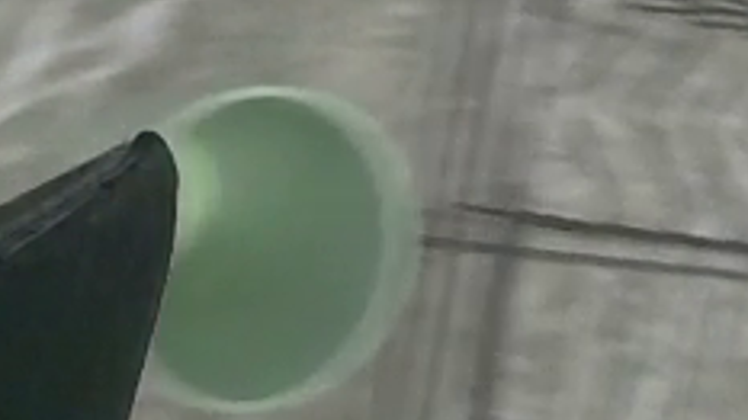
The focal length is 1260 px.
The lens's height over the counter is 39.0 cm.
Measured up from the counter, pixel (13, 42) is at 0.0 cm.
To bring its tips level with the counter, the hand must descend 26.7 cm.
